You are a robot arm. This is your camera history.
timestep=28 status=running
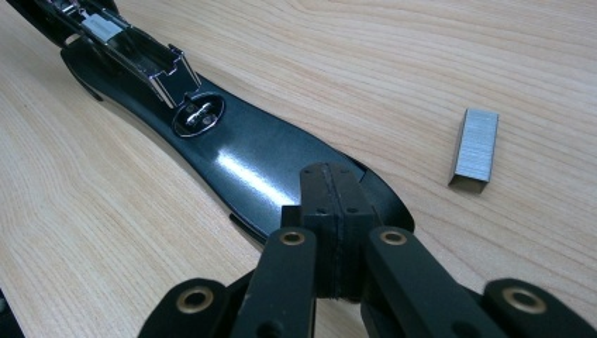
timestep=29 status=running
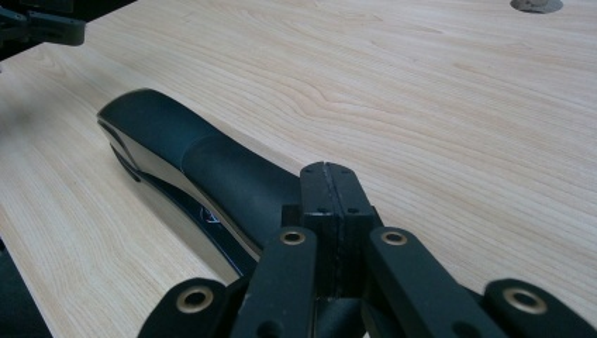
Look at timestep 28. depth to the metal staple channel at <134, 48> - 5.7 inches.
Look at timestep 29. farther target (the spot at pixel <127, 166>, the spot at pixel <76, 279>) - The spot at pixel <127, 166>.
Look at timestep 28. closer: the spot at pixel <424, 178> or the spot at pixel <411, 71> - The spot at pixel <424, 178>.
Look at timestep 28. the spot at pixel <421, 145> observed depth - 5.5 inches.
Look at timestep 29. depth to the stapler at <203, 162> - 6.9 inches.
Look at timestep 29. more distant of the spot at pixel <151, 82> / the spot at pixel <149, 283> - The spot at pixel <151, 82>.
